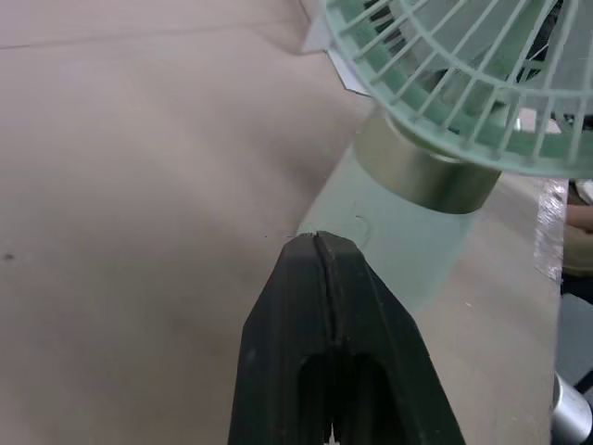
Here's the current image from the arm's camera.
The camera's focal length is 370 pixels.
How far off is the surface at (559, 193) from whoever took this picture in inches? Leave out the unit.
17.4
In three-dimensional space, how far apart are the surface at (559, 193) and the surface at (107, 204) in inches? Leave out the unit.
19.4
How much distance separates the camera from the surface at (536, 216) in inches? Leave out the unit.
14.7
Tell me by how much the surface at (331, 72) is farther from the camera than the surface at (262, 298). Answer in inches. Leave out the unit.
13.2
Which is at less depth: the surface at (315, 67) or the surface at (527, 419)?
surface at (527, 419)
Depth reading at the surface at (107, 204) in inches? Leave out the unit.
7.2
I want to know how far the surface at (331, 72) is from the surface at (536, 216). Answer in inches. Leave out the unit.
10.5
